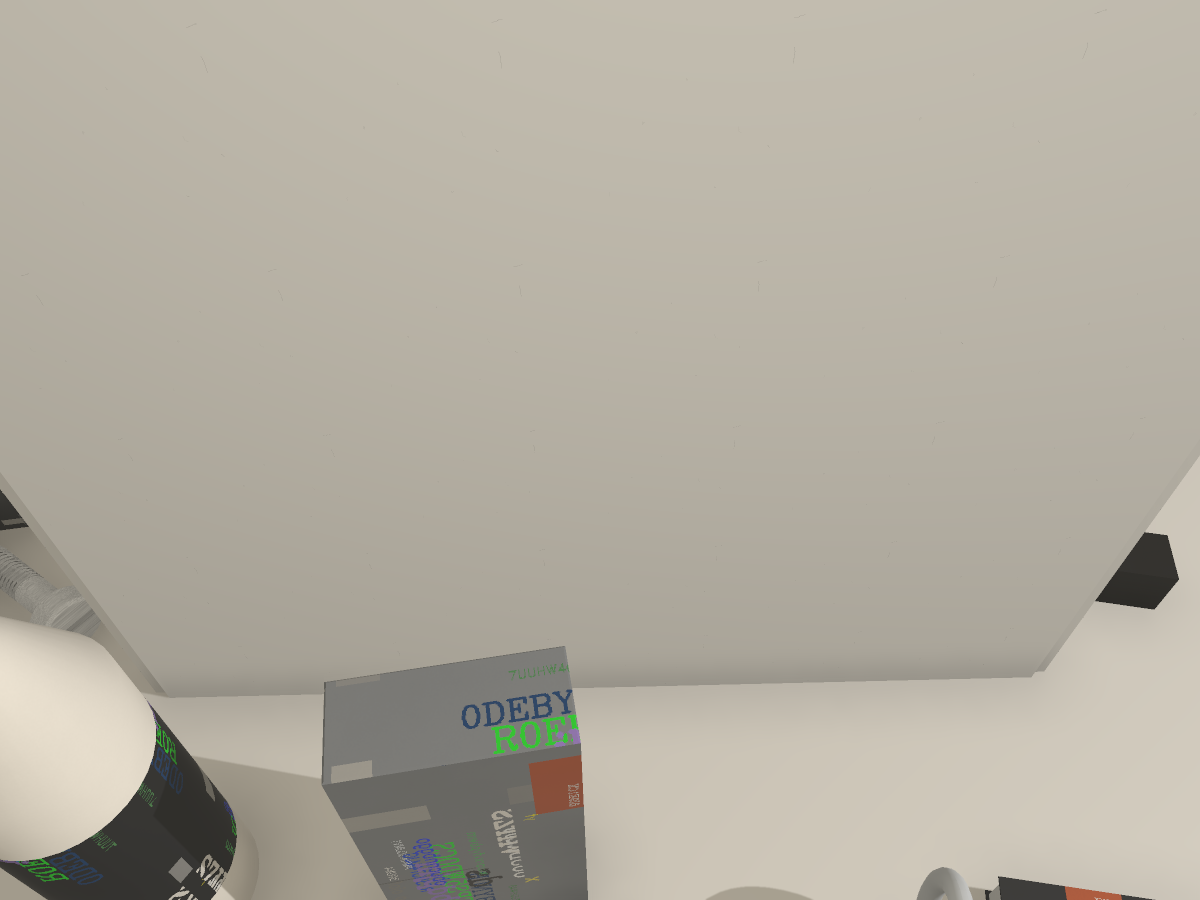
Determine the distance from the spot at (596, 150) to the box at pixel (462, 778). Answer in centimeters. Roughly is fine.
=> 22
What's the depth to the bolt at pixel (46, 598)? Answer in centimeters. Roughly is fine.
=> 55
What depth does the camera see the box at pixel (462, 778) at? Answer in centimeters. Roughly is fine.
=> 34
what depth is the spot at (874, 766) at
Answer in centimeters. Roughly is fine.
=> 52
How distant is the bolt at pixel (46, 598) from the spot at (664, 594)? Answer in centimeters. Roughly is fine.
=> 36
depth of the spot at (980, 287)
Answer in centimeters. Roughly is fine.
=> 34
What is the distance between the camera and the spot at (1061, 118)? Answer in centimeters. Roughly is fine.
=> 29
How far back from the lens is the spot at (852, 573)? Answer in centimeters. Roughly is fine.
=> 47
